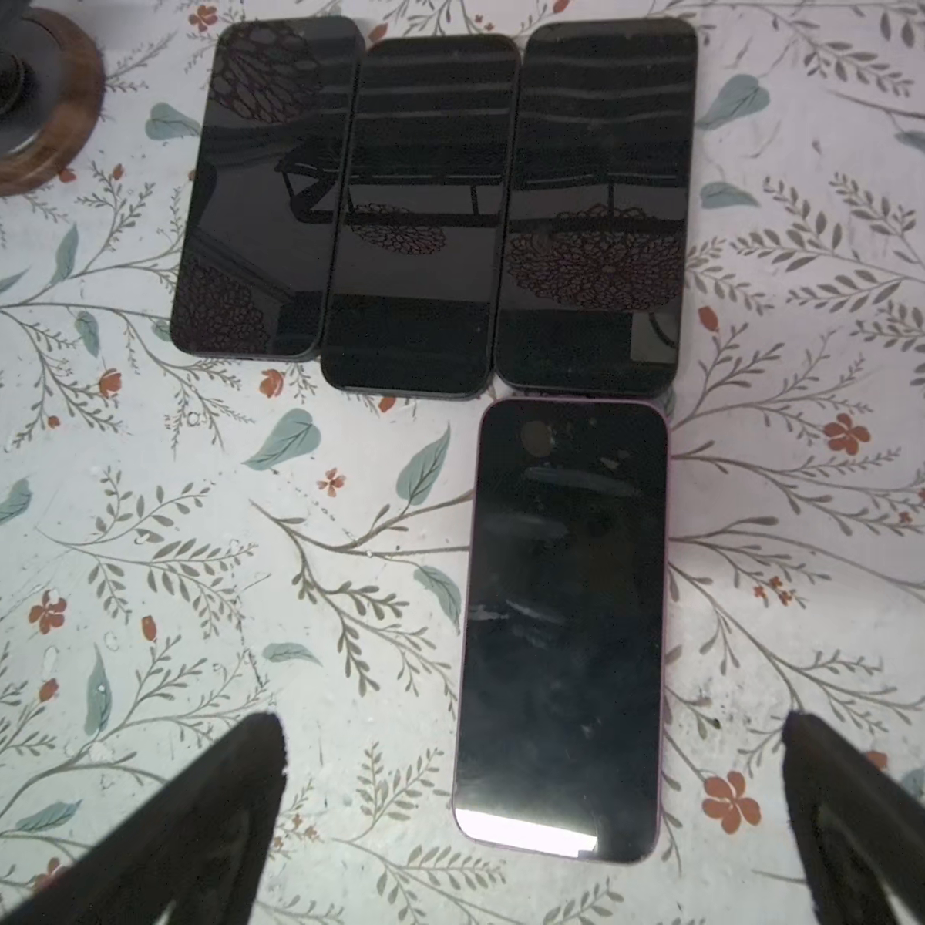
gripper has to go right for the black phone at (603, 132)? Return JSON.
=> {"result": true}
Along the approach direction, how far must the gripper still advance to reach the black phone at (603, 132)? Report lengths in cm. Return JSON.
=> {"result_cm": 17.9}
